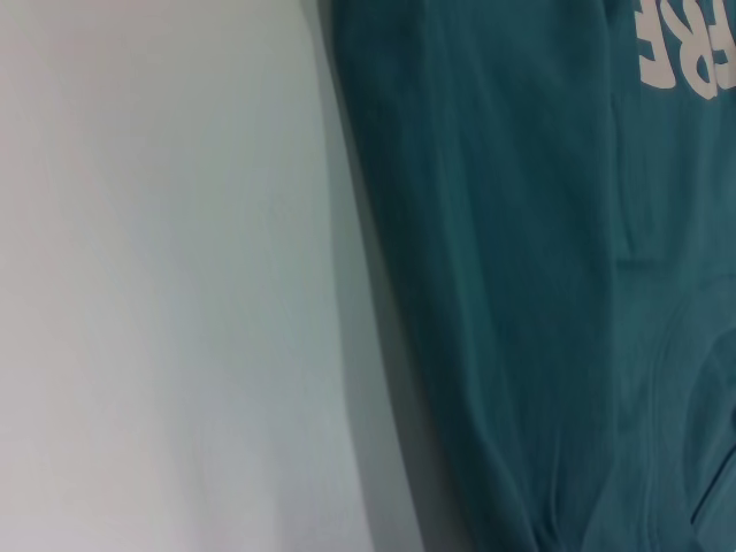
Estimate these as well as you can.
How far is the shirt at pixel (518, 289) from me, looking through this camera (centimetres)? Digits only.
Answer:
21
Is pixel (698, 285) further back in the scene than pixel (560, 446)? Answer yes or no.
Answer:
yes
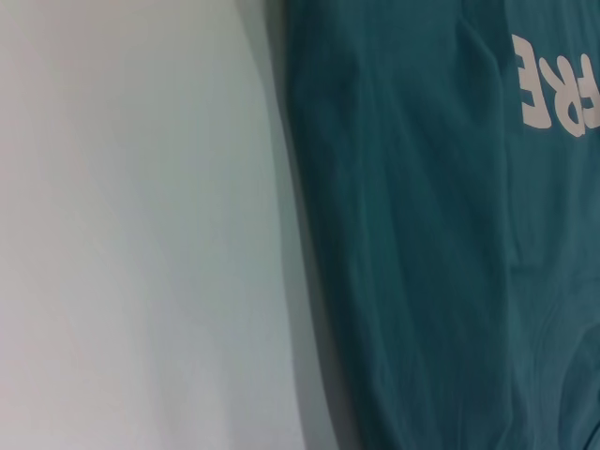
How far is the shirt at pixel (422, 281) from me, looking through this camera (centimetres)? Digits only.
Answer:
22
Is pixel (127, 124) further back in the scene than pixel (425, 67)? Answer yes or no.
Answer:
no
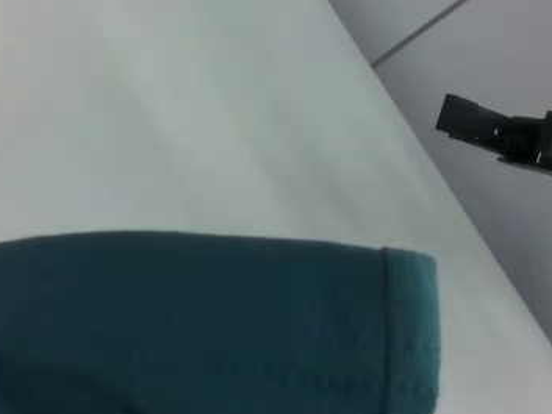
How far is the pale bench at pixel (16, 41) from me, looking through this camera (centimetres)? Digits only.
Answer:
51
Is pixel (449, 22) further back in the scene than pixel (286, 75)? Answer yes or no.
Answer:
yes
